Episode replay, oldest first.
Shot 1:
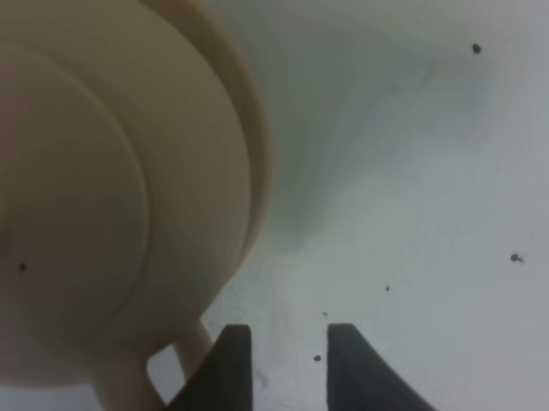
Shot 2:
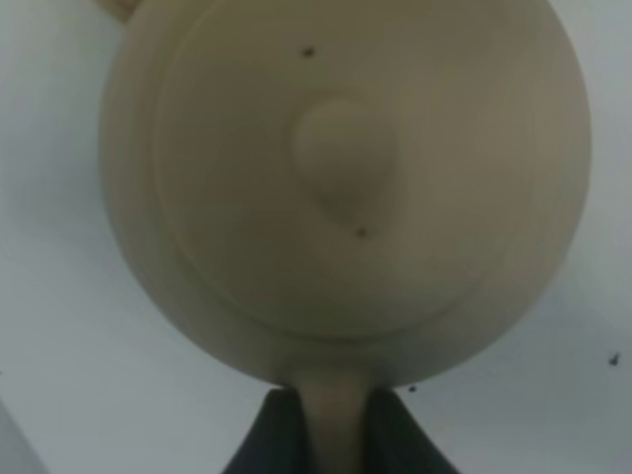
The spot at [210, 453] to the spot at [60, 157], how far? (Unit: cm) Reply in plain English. 13.3 cm
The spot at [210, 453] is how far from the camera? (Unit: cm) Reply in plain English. Roughly 28.2 cm.
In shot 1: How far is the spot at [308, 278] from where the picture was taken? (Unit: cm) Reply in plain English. I'd say 16.6 cm.
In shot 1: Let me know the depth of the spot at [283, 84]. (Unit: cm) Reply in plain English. The spot at [283, 84] sits about 15.2 cm away.
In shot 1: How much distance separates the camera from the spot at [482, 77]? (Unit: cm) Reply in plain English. It's about 15.3 cm away.
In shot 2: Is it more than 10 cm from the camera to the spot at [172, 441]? yes
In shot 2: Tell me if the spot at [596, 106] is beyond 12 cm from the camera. yes
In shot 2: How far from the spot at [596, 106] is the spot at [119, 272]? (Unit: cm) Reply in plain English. Roughly 17.8 cm.
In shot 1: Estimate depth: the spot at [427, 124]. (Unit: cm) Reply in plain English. It's 15.6 cm away.
